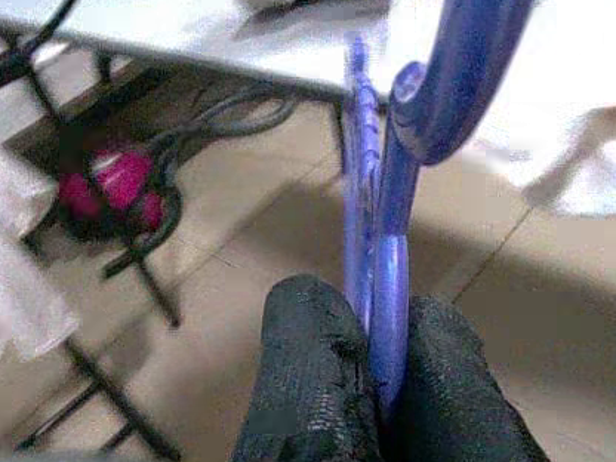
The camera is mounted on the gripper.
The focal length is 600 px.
depth at the spot at 545,193 (inches) ... 10
point-to-point distance the spot at 545,193–the spot at 406,305 (inches) ... 8
distance from camera to the spot at 268,86 (inches) ... 15
